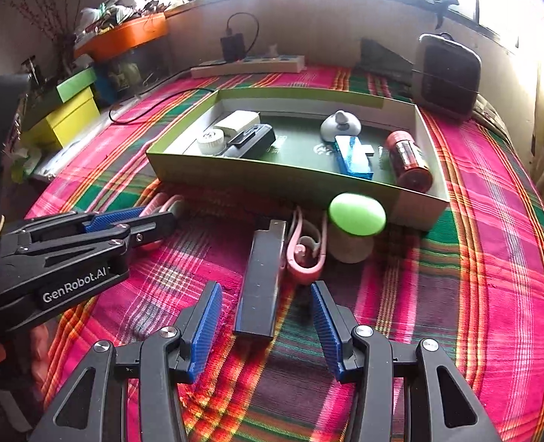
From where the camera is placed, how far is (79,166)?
0.27m

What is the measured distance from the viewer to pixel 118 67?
41.1 centimetres

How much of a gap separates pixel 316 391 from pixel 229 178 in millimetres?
150

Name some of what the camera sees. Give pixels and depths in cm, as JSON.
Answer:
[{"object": "black bar", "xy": [261, 278], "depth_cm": 12.6}]

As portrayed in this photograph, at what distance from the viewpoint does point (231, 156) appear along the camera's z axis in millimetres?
178

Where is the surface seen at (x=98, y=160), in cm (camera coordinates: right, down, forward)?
(-25.2, -9.1, 26.2)

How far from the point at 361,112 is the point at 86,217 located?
0.915ft

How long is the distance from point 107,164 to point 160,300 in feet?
0.75

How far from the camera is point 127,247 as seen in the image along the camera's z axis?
10.0 centimetres

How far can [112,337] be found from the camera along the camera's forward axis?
0.11 metres

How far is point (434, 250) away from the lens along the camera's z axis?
135 millimetres

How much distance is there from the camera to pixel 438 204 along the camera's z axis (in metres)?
0.12

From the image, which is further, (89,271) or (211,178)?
(211,178)

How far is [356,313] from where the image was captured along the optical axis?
0.386 ft

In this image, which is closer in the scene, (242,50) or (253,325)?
(253,325)

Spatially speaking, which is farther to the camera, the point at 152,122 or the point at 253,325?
the point at 152,122

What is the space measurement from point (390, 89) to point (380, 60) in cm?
11.9

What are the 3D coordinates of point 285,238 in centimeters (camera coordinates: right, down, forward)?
(0.8, 1.1, 14.2)
